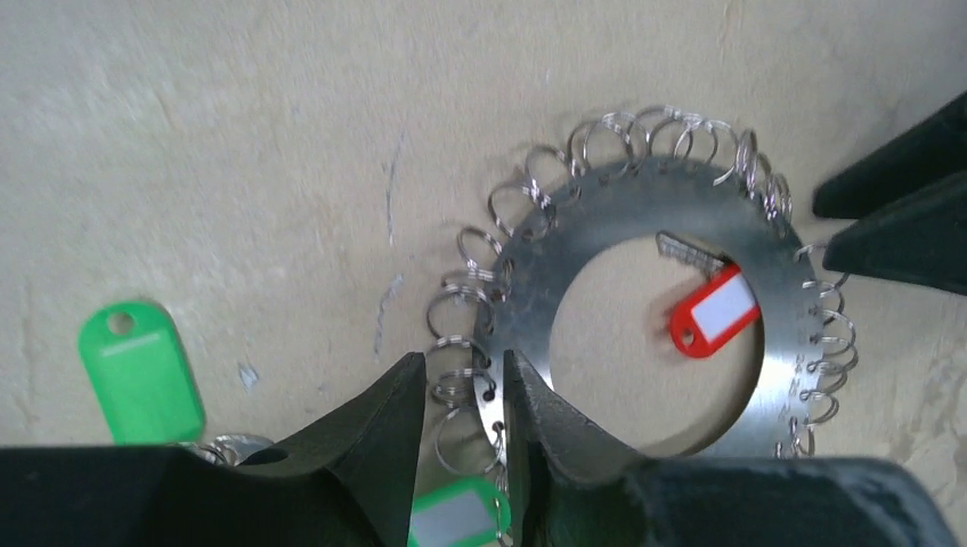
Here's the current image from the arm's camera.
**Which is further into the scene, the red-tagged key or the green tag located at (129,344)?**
the red-tagged key

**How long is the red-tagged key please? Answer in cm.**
3.7 centimetres

